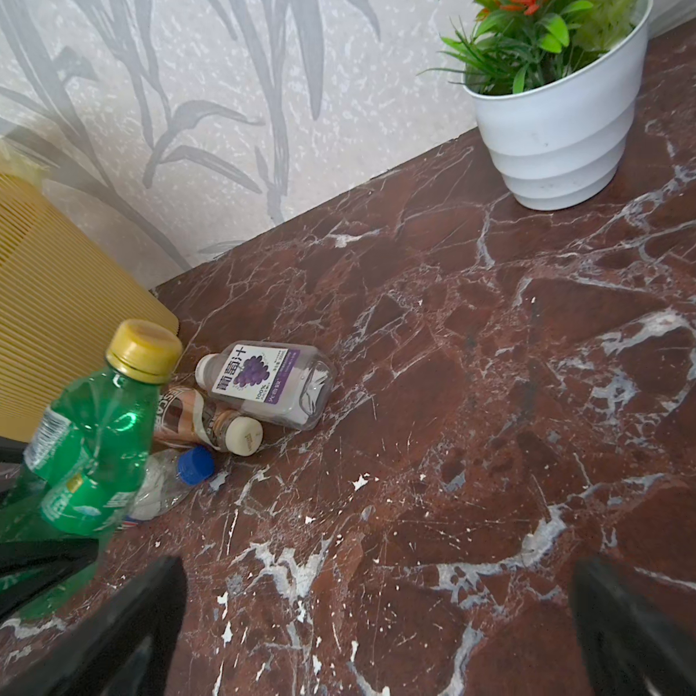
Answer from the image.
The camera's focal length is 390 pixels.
To set a sponge in the same half of the image as the blue cap at 196,466, should the robot put it in the left or right half?
Answer: Left
Turning the image 90 degrees clockwise, in which half would the blue cap at 196,466 land, bottom or top?
Answer: Top
